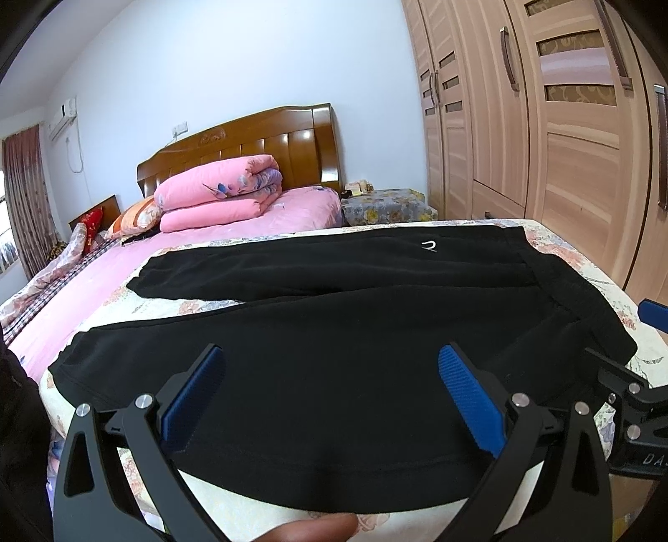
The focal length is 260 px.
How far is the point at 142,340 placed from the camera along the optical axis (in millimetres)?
297

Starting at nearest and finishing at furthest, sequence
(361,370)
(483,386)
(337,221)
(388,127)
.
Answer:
(483,386), (361,370), (337,221), (388,127)

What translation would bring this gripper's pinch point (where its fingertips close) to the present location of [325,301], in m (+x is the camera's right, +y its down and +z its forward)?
(-0.009, -0.003, 0.173)

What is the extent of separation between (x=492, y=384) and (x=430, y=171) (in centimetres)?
172.3

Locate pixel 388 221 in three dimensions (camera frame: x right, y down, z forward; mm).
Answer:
(313, -306, 1435)

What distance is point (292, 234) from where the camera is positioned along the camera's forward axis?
1.947 feet

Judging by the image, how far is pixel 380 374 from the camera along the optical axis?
0.720 feet

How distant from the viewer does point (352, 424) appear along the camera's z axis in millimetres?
179

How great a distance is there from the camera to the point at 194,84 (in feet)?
4.547

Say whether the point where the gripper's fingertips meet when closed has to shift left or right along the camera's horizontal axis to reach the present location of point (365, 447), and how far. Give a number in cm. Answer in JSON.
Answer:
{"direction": "right", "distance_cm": 2.4}

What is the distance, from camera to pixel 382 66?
49.81 inches

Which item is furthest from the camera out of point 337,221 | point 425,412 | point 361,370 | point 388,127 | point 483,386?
point 388,127

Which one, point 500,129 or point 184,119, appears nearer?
point 500,129

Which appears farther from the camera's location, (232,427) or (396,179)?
(396,179)

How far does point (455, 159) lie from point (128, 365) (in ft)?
4.412

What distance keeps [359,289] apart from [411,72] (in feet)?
5.674

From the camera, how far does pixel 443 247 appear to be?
0.409 metres

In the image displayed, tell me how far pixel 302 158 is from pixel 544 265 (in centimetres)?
152.0

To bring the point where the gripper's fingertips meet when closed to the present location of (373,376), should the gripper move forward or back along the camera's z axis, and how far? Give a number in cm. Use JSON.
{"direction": "forward", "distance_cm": 8.8}

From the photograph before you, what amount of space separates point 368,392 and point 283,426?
0.256 ft

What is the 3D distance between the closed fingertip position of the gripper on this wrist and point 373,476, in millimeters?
110

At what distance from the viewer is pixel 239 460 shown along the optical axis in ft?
0.504

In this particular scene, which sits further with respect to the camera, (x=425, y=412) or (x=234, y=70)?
(x=234, y=70)

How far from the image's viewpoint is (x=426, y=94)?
1201 mm

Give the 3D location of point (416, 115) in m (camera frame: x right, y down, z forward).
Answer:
(0.556, -1.068, 1.424)

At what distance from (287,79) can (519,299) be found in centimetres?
185.5

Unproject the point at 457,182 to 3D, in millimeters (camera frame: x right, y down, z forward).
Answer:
(595, -443, 1081)
